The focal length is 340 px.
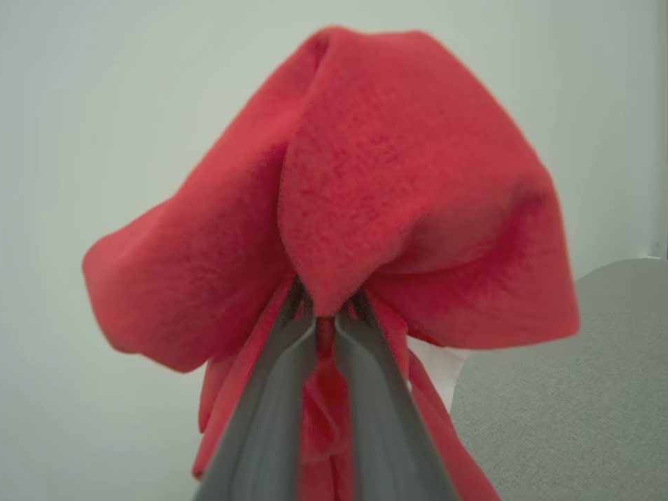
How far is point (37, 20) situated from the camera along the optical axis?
302 millimetres

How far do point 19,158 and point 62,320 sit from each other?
0.612ft

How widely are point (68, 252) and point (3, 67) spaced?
19.3 cm

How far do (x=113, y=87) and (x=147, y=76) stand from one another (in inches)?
1.46

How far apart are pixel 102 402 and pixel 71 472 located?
0.362ft

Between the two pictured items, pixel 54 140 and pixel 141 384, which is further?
pixel 141 384

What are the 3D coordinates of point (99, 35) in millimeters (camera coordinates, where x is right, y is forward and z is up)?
(-239, 329, 220)

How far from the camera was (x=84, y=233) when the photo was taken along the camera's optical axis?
1.217ft

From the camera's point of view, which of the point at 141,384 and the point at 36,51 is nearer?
the point at 36,51

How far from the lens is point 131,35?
34.1cm

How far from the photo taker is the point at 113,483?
467 millimetres

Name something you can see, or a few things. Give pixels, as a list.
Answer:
- red garment [397,188]
- grey seat [619,390]

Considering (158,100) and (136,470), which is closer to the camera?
(158,100)

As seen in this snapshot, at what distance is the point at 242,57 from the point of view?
392mm

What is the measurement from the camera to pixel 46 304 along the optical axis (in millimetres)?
371

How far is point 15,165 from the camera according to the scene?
0.32m

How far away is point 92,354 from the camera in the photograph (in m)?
0.41

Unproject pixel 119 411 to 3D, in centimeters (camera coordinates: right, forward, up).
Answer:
(-29.1, 44.7, -22.0)
